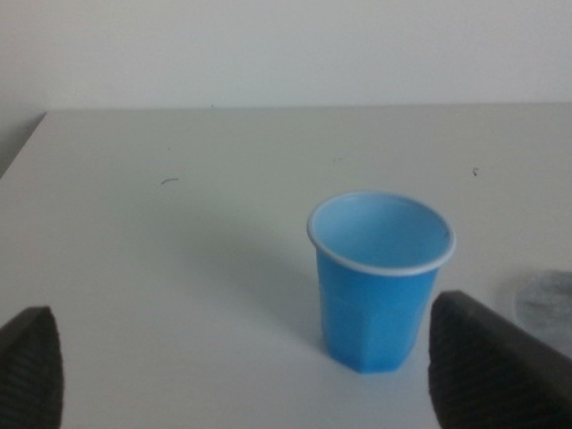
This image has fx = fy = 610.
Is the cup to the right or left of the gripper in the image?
right
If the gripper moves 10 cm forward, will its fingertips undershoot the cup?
yes
